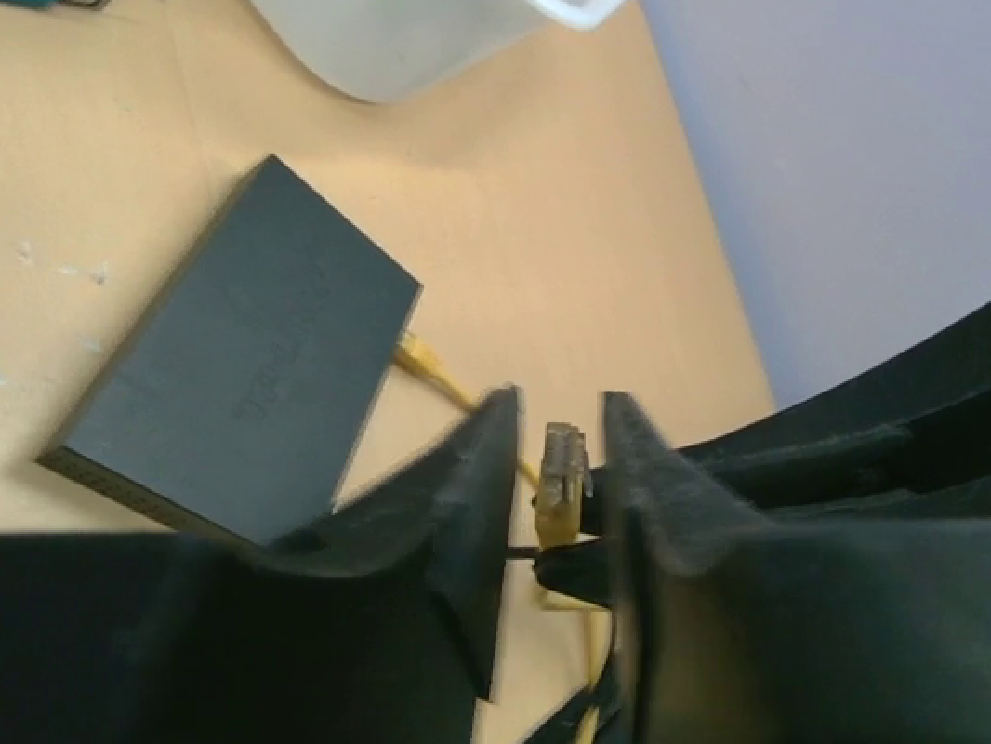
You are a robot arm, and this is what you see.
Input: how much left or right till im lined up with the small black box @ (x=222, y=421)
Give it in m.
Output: left by 0.133
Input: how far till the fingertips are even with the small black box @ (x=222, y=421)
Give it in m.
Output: 0.063
